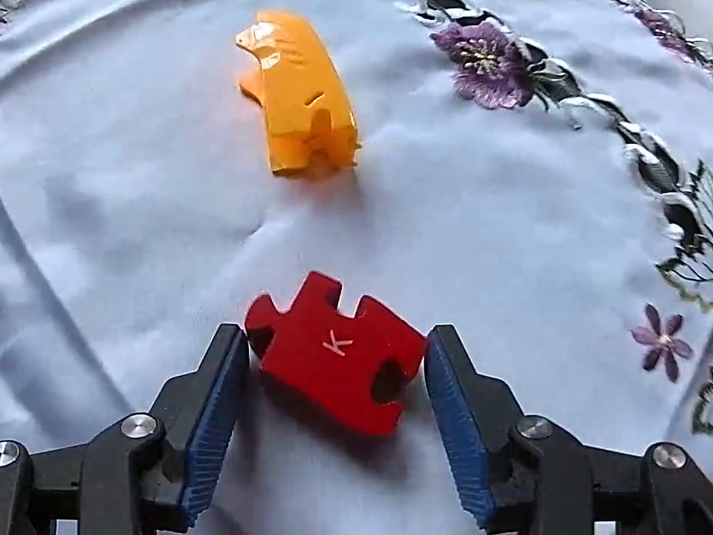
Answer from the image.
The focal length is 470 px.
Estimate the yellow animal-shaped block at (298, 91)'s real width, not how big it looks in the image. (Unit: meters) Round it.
Looks like 0.03 m.
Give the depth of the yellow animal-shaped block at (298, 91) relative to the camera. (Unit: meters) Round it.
Looks like 0.15 m.
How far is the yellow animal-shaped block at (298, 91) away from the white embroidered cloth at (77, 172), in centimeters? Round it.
The distance is about 8 cm.
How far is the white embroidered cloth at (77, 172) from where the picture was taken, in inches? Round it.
The camera is 6 in from the white embroidered cloth at (77, 172).
